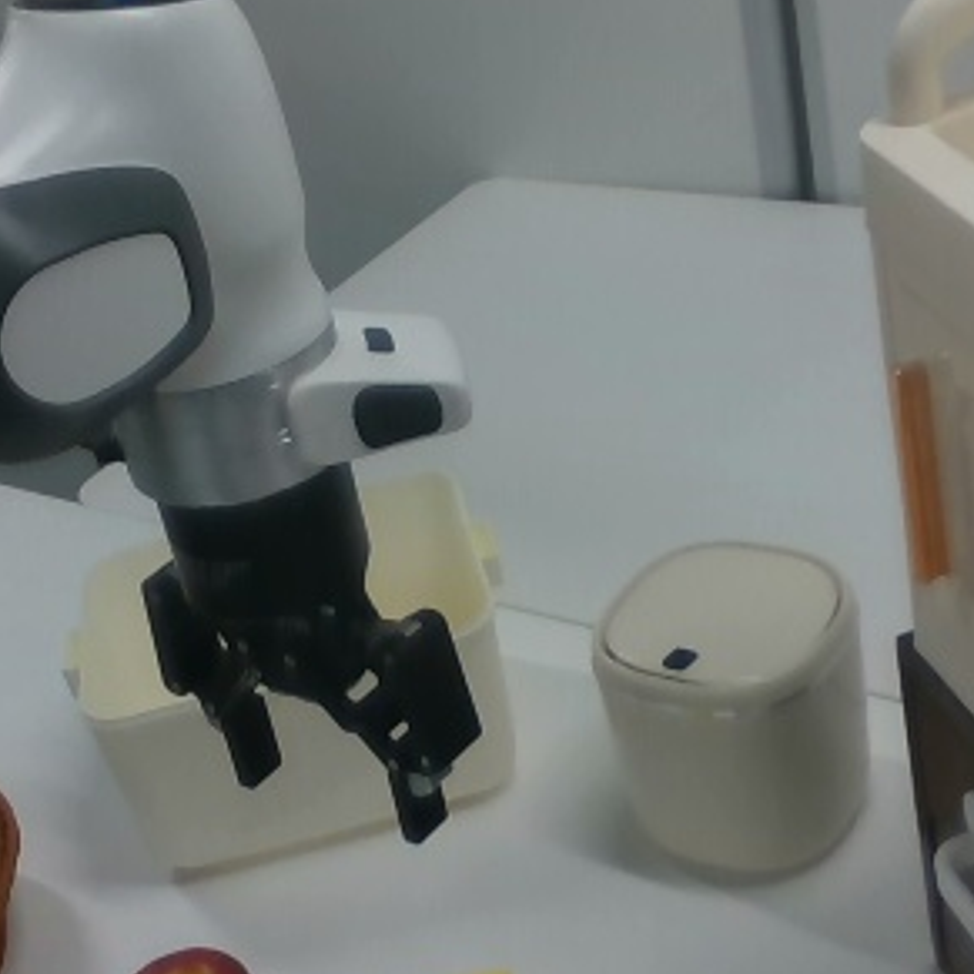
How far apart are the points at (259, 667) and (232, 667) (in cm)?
1.1
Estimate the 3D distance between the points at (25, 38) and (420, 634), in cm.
25.6
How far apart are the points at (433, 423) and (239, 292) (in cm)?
8.9
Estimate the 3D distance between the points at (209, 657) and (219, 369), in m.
0.196
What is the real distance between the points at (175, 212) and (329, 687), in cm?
21.1
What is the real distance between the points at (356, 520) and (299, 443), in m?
0.059
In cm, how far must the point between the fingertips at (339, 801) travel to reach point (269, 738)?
4.6
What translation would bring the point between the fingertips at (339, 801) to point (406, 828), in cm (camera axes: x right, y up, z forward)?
2.8, -0.6, -3.9
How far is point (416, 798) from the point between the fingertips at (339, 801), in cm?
5.7
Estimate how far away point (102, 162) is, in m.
0.641
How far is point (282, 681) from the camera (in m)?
0.807
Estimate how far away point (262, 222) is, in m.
0.684
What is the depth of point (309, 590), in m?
0.755
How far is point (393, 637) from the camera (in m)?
0.755
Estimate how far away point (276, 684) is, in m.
0.811
